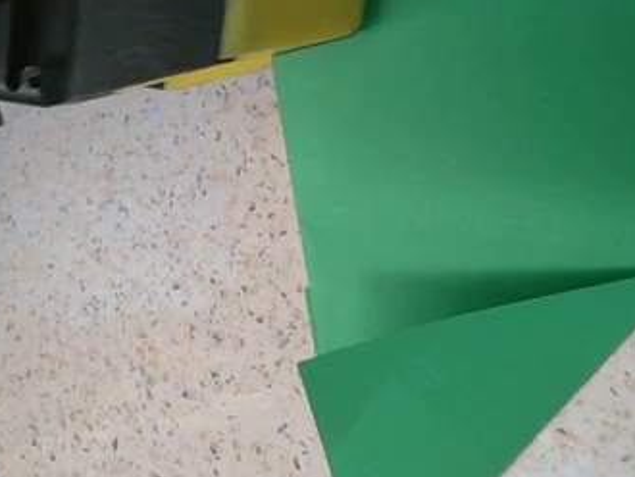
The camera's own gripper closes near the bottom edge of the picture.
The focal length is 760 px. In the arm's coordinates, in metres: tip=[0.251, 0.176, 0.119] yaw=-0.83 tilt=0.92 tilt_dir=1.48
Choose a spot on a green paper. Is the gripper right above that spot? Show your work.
Green paper: at (482, 145)
Where the gripper would land: (617, 382)
Gap right in the image ≈ -0.022 m
Gap up in the image ≈ 0.057 m
Image right, in the arm's axes = (cos(yaw), sin(yaw)) = (cos(-0.83), sin(-0.83)) = (0.675, -0.738)
Image up, in the arm's axes = (-sin(yaw), cos(yaw)) = (0.738, 0.675)
Move = gap right × image right + gap up × image up = -0.022 × (0.675, -0.738) + 0.057 × (0.738, 0.675) = (0.027, 0.055) m
New position = tip + move = (0.251, 0.176) + (0.027, 0.055) = (0.278, 0.231) m
Length of the move = √(0.027² + 0.055²) = 0.061 m
Lined up (within 0.02 m)? 0.061 ≥ 0.02, so no
